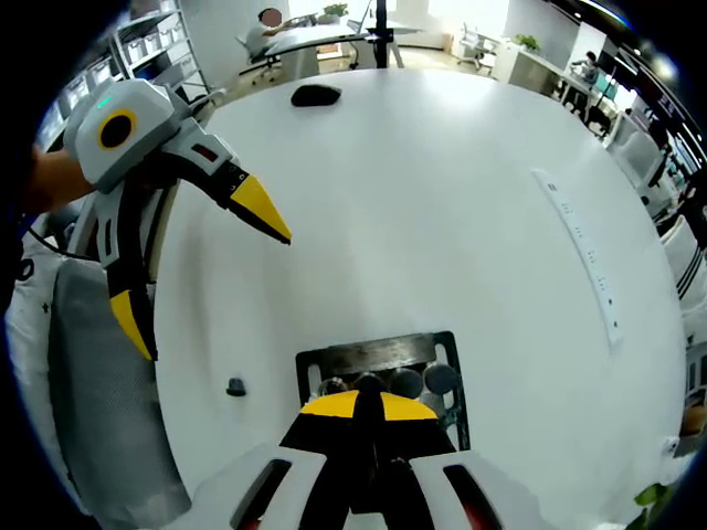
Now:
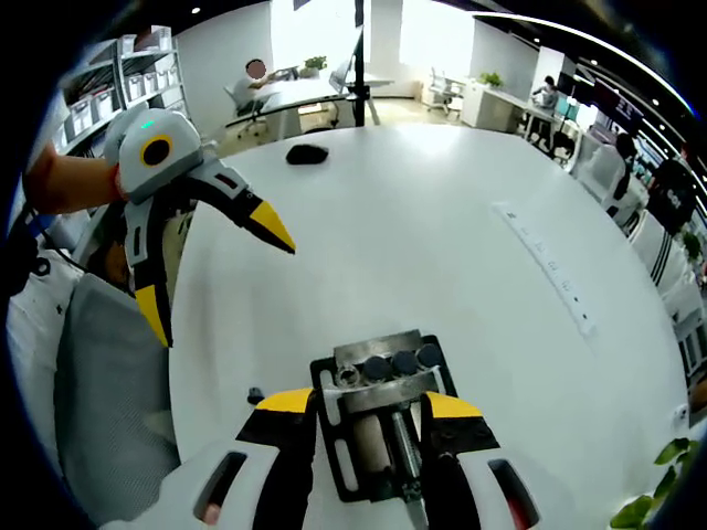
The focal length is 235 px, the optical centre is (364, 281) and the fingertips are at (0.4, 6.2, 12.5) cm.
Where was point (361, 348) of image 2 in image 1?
[357, 353]
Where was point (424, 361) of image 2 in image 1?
[434, 388]
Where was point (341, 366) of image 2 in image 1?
[329, 372]
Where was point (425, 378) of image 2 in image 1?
[433, 399]
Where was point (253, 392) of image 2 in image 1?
[233, 384]
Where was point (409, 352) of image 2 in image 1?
[416, 369]
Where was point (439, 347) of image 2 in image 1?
[454, 351]
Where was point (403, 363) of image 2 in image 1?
[407, 387]
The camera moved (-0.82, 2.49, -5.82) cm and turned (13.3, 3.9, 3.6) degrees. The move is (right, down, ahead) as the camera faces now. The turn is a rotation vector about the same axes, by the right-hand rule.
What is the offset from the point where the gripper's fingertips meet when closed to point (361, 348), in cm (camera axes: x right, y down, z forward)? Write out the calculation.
Same point in image 1: (357, 353)
Lens distortion: small
Without the rotation = (357, 353) rotated by (-13.3, -3.9, -3.6) degrees = (346, 420)
Parallax in y = 420 - 348 = 72 px
Pixels from centre = 420 - 281 = 139 px
Depth = (focal length * move down - pixels from centre * move ahead) / parallax = (235 * 2.49 - 139 * (-5.82)) / 72 = (585.15 - (-808.98)) / 72 = 1394.13 / 72 = 19.4 cm
Right of the camera: about -0.2 cm
Down from the camera: about 5.7 cm
From the fingertips = (right, down, depth) - fingertips = (-0.2, 5.7, 19.4) - (0.4, 6.2, 12.5) = (-0.6, -0.5, 6.9) cm
If I closed now, would that point be between the fingertips? no
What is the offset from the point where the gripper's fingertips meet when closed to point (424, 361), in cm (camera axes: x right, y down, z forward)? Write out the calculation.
Same point in image 1: (434, 388)
Lens distortion: large, but it mostly cancels out here
Without the rotation = (434, 388) rotated by (-13.3, -3.9, -3.6) degrees = (435, 455)
Parallax in y = 455 - 361 = 94 px
Pixels from centre = 455 - 281 = 174 px
Depth = (focal length * move down - pixels from centre * move ahead) / parallax = (235 * 2.49 - 174 * (-5.82)) / 94 = (585.15 - (-1012.68)) / 94 = 1597.83 / 94 = 17.0 cm
Right of the camera: about 4.6 cm
Down from the camera: about 6.2 cm
From the fingertips = (right, down, depth) - fingertips = (4.6, 6.2, 17.0) - (0.4, 6.2, 12.5) = (4.2, 0.0, 4.5) cm
If I closed now, would that point be between the fingertips? no
